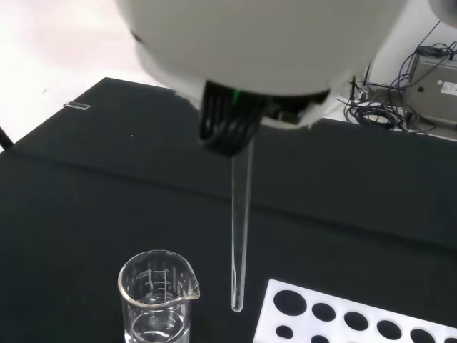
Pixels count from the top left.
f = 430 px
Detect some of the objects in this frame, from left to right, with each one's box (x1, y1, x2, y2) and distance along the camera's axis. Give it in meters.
- clear glass beaker: [118, 250, 200, 343], 0.442 m
- gray metal box: [406, 56, 457, 126], 2.785 m

